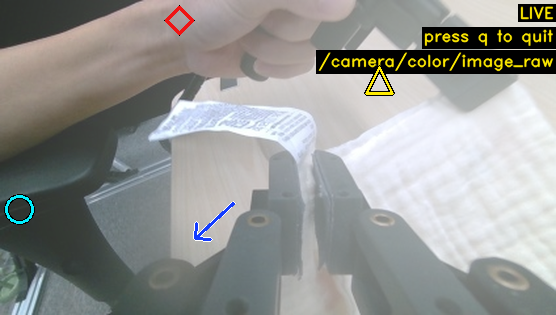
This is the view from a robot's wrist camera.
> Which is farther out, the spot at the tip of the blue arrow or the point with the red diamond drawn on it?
The spot at the tip of the blue arrow, it's more distant.
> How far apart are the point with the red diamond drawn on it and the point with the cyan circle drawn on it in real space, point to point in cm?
Close to 18.4 cm.
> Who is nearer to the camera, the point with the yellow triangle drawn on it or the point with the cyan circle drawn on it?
The point with the cyan circle drawn on it is closer.
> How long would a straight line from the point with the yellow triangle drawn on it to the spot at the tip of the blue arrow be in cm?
roughly 21.6 cm
